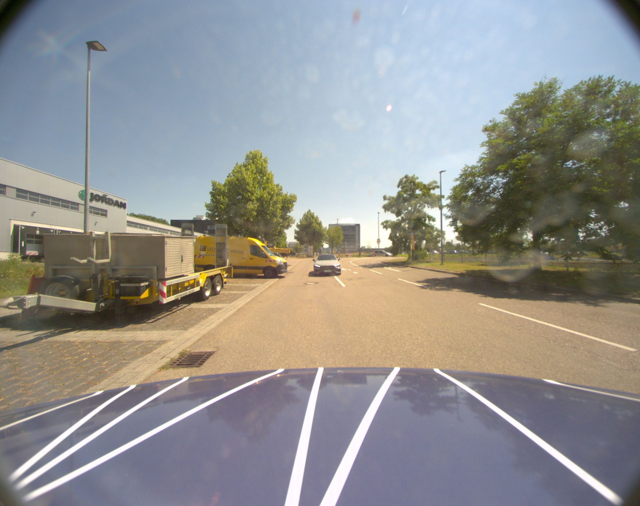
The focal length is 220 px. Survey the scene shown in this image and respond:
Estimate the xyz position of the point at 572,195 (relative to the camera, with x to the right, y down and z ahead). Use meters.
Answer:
(8.31, -1.98, 7.43)

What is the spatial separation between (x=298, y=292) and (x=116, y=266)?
20.1 feet

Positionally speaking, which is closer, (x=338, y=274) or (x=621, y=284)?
(x=621, y=284)

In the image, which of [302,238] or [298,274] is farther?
[302,238]

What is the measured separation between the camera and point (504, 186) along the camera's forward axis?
32.7 ft

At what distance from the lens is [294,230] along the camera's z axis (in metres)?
50.6

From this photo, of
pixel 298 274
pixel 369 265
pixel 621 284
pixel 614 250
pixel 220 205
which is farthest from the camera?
pixel 369 265

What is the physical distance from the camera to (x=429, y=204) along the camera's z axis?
22.6 meters

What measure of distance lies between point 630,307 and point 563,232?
12.9 ft

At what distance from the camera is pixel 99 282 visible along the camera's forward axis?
16.3ft

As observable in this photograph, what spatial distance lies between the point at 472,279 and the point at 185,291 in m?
12.5

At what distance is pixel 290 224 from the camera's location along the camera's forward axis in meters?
18.5

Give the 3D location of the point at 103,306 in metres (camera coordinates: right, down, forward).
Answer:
(-4.85, 1.13, 5.00)

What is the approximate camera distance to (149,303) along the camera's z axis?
5.07m

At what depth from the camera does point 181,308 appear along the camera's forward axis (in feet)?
22.9

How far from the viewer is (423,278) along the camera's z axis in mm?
12305

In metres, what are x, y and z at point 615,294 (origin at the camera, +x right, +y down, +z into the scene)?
(8.50, 1.12, 6.50)

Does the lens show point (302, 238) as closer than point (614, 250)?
No

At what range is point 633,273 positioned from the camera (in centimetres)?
865

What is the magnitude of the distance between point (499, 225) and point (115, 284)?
12673mm

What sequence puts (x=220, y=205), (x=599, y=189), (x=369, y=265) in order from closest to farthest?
(x=599, y=189), (x=220, y=205), (x=369, y=265)

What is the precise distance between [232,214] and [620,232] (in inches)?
681

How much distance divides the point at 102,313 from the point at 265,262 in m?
9.24
